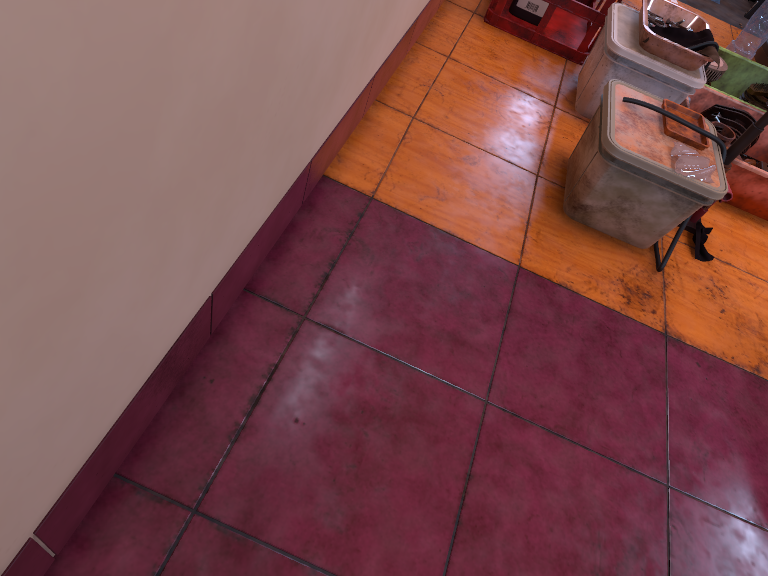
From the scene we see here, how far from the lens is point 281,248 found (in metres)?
0.866

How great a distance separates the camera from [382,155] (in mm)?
1071

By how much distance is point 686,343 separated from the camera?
997 millimetres

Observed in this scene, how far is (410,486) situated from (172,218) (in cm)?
44.9

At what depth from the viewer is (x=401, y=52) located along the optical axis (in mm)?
1230

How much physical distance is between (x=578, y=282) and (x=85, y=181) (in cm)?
87.9

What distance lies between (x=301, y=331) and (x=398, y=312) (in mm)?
161

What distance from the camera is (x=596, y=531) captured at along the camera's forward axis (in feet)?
2.398

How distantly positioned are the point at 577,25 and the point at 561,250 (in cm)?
102.5

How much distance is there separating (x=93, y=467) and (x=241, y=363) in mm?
229

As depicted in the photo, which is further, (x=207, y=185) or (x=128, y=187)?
(x=207, y=185)

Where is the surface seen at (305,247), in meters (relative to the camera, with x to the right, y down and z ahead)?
(-0.129, -0.066, 0.880)

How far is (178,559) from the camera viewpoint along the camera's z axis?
1.904 ft

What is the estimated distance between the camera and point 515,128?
49.72 inches

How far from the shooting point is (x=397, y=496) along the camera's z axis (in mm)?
685

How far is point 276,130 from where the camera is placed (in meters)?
0.629

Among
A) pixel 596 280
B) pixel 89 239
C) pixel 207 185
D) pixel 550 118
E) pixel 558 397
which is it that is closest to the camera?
pixel 89 239

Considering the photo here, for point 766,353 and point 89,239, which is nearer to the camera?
point 89,239

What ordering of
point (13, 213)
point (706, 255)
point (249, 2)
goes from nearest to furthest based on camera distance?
point (13, 213)
point (249, 2)
point (706, 255)

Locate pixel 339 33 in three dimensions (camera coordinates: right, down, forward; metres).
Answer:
(-0.058, -0.331, 0.699)

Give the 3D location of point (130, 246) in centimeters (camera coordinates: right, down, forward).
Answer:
(-19.6, -3.2, 41.5)

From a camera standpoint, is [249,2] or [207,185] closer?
[249,2]

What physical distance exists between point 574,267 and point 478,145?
0.349 m
